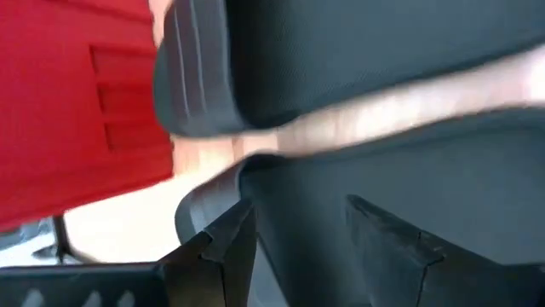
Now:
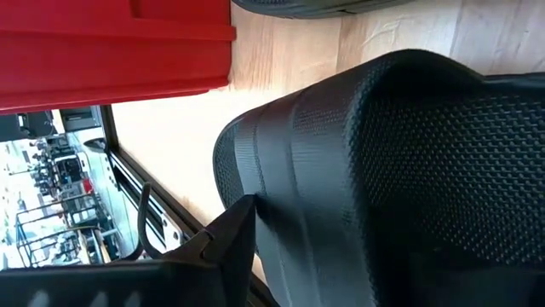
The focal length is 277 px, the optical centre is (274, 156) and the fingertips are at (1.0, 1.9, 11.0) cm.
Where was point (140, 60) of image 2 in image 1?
[113, 174]
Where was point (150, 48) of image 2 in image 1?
[119, 166]
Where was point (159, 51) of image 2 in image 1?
[125, 166]
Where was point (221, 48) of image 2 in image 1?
[165, 155]
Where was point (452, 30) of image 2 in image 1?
[276, 139]
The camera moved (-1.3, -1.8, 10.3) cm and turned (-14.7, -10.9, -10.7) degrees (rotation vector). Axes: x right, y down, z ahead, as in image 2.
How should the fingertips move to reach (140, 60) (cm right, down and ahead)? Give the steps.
In image 1: (113, 174)
Lens distortion: small
Without the rotation = (113, 174) rotated by (14.7, 10.9, 10.7) degrees = (180, 80)
Disparity in x = 180 - 140 = 40 px
Pixels from centre = 180 - 274 = -94 px
Depth = (focal length * move right - pixels from centre * move ahead) / disparity = (277 * (-1.3) - (-94) * 10.3) / 40 = (-360.1 - (-968.2)) / 40 = 608.1 / 40 = 15.2 cm
Right of the camera = (x - centre x) * depth / focal length = (140 - 274) * 15.2 / 277 = -7.4 cm
Down from the camera = (y - centre y) * depth / focal length = (60 - 156) * 15.2 / 277 = -5.3 cm
Offset = (right, down, depth) - fingertips = (-7.4, -5.3, 15.2) - (1.0, 1.9, 11.0) = (-8.4, -7.2, 4.2) cm
Between the fingers? no
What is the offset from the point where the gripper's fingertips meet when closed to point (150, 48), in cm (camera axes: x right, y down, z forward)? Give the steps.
In image 1: (119, 166)
Lens distortion: small
Without the rotation = (119, 166) rotated by (14.7, 10.9, 10.7) degrees = (185, 73)
Disparity in x = 185 - 150 = 35 px
Pixels from centre = 185 - 274 = -89 px
Depth = (focal length * move right - pixels from centre * move ahead) / disparity = (277 * (-1.3) - (-89) * 10.3) / 35 = (-360.1 - (-916.7)) / 35 = 556.6 / 35 = 15.9 cm
Right of the camera = (x - centre x) * depth / focal length = (150 - 274) * 15.9 / 277 = -7.1 cm
Down from the camera = (y - centre y) * depth / focal length = (48 - 156) * 15.9 / 277 = -6.2 cm
Offset = (right, down, depth) - fingertips = (-7.1, -6.2, 15.9) - (1.0, 1.9, 11.0) = (-8.1, -8.1, 4.9) cm
Between the fingers? no
